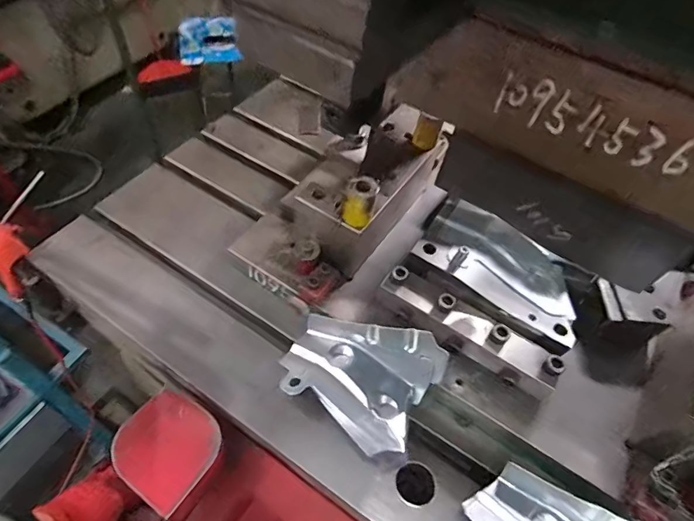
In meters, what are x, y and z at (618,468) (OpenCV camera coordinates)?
(0.340, 0.263, 0.547)

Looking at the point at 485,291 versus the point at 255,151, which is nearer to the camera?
the point at 485,291

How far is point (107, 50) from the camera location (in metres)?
1.770

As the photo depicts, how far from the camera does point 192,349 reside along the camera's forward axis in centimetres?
62.9

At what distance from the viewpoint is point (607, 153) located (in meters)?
0.334

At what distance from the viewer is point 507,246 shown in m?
0.635

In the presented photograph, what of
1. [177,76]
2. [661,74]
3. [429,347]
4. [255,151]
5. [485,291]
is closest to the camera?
[661,74]

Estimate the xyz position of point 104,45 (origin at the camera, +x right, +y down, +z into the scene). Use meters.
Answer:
(-0.997, -0.876, 1.729)

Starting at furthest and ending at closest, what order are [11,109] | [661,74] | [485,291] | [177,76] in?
[177,76]
[11,109]
[485,291]
[661,74]

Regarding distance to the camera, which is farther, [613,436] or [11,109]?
[11,109]

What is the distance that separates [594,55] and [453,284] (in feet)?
1.115

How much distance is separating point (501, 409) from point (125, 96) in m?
2.224

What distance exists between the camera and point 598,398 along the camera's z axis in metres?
0.585

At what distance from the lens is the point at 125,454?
1.526 ft

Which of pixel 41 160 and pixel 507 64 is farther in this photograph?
pixel 41 160

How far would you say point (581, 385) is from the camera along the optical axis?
0.587 meters

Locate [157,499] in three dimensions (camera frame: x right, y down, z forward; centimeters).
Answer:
(-21.5, 27.1, 45.1)

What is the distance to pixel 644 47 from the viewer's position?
0.963 feet

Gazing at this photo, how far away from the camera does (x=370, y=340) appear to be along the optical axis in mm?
566

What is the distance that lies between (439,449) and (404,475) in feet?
0.206

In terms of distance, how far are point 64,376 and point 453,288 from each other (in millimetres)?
853

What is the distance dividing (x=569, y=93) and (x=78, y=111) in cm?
217.6

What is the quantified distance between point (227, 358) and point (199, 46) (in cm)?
170.0
